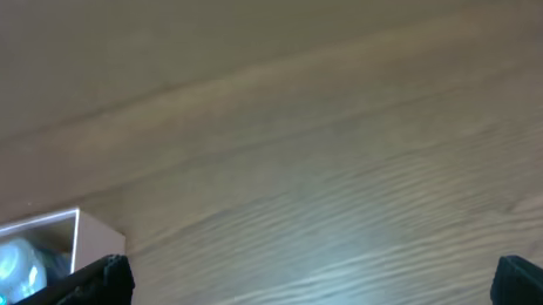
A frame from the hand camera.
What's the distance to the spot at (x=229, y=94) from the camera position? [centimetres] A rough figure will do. Maybe 65 centimetres.
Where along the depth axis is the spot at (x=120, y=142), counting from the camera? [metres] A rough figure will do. I'd estimate 0.64 metres.
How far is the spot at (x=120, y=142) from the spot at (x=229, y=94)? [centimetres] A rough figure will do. It comes to 19 centimetres.
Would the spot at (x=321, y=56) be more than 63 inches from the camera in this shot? no
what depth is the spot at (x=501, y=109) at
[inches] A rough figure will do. The spot at (x=501, y=109) sits about 21 inches away.
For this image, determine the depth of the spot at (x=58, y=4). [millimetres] It's roughly 513 millimetres from the lens.
